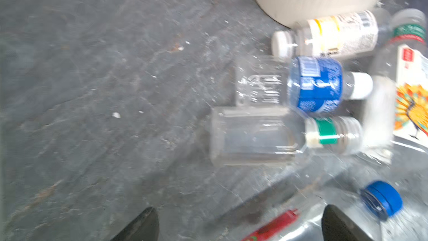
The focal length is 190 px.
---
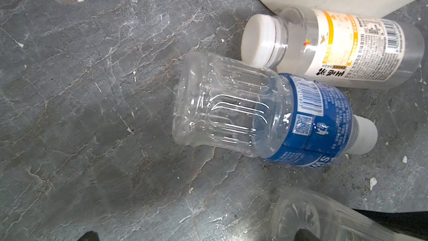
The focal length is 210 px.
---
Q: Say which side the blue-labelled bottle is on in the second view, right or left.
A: Right
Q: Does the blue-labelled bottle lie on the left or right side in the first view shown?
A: Right
